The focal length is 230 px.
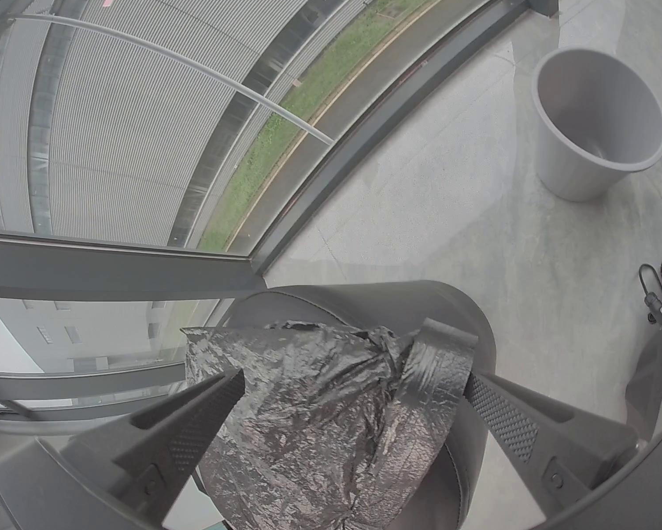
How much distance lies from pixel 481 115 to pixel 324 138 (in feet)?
1.473

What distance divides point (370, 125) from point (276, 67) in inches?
12.41

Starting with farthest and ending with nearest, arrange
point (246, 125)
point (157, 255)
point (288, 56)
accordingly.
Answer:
point (157, 255) > point (246, 125) > point (288, 56)

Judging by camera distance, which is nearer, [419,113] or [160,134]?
[160,134]

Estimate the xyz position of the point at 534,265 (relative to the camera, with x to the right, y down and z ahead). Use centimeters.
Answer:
(43.2, 0.3, 38.0)

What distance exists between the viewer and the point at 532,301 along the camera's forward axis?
379mm

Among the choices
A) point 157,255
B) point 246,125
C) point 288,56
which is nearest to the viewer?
point 288,56

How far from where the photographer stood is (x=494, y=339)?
1.396 feet

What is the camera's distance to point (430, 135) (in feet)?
1.761

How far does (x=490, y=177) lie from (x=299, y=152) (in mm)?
535

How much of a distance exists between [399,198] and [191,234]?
687 mm

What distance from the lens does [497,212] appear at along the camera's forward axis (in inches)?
17.07

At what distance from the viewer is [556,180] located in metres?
0.296

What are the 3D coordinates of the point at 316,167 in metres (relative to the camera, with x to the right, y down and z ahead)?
(-0.051, -0.322, 0.727)

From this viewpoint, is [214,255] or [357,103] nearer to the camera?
[357,103]

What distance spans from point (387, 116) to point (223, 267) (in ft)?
2.568

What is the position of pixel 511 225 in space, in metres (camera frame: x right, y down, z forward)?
(0.398, -0.086, 0.413)

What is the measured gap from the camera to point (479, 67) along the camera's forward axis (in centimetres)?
43.2

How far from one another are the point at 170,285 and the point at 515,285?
96.1 cm

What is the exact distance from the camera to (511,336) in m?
0.404

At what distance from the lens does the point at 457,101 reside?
484 mm

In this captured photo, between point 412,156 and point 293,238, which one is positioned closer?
point 412,156

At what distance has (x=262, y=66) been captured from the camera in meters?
0.405
